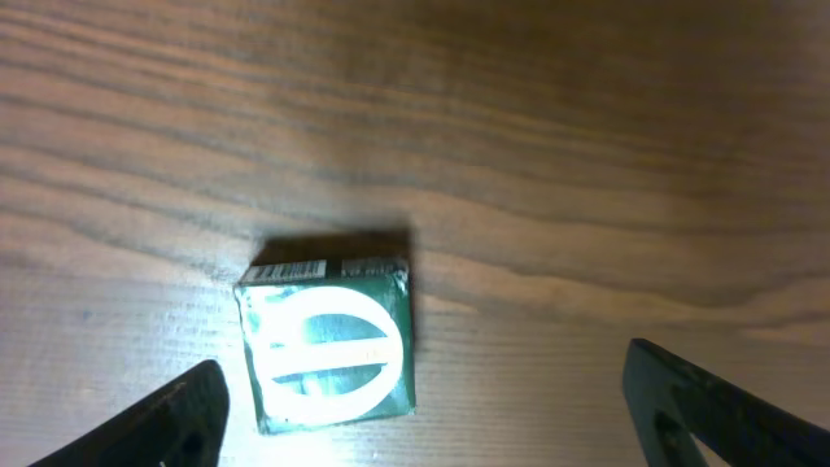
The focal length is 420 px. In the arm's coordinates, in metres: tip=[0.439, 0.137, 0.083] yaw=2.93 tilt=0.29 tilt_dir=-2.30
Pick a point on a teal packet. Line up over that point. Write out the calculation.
Teal packet: pixel (324, 309)
Spot straight below the gripper: (387, 299)
Error right in the picture ≈ -0.022 m
Error up in the picture ≈ -0.003 m
Picture right, in the arm's axes = (cos(yaw), sin(yaw)) = (cos(2.93), sin(2.93)) = (-0.978, 0.210)
Picture up, in the arm's axes = (-sin(yaw), cos(yaw)) = (-0.210, -0.978)
Move = error right · picture right + error up · picture up = -0.022 · (-0.978, 0.210) + (-0.003) · (-0.210, -0.978) = (0.022, -0.002) m
Target = tip + move = (0.439, 0.137) + (0.022, -0.002) = (0.461, 0.135) m
Distance to move = √(0.022² + (-0.002)²) = 0.022 m
Already lined up (within 0.02 m)? 0.022 ≥ 0.02, so no
